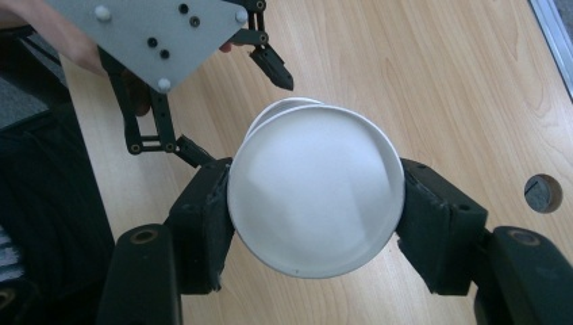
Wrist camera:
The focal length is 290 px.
Operator: What's the camera's distance to the spot at (318, 190) in cm? Use a full sentence.
Robot: In camera coordinates, the spot at (318, 190) has a depth of 9 cm.
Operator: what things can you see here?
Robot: there's a round white dish with another pale rim behind it, black gripper fingers, a grey plate with linkage arms, part of a person's arm and some dark fabric.
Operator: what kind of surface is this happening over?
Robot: a light wood-grain tabletop
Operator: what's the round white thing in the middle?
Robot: it looks like a plain white dish, maybe a plate or bowl.
